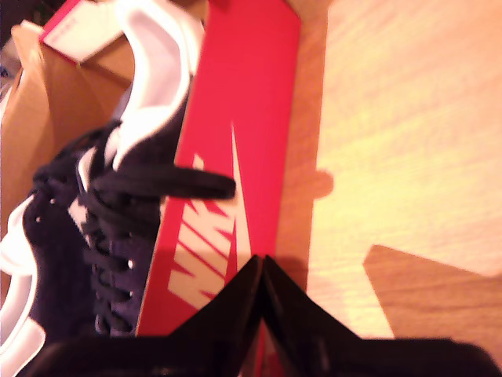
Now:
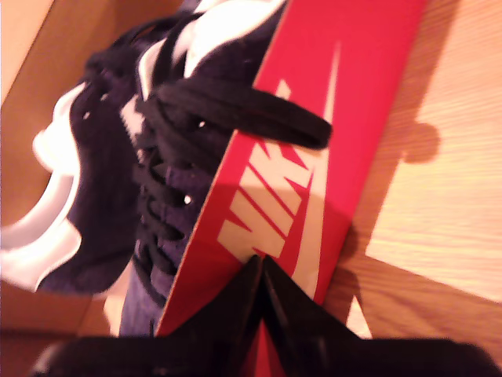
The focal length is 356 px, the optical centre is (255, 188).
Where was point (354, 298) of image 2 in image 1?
hidden
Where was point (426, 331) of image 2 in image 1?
hidden
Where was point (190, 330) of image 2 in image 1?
on the gripper
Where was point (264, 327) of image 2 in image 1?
on the gripper
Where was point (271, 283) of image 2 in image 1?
on the gripper
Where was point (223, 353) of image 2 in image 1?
on the gripper
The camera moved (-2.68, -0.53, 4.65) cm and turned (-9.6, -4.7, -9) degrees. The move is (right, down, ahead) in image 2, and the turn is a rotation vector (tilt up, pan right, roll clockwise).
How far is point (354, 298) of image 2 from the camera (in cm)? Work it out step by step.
Match in image 1: hidden, so can't triangulate
Estimated depth ≈ 16.3 cm
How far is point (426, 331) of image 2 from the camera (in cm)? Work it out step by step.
Match in image 1: hidden, so can't triangulate
Estimated depth ≈ 14.0 cm
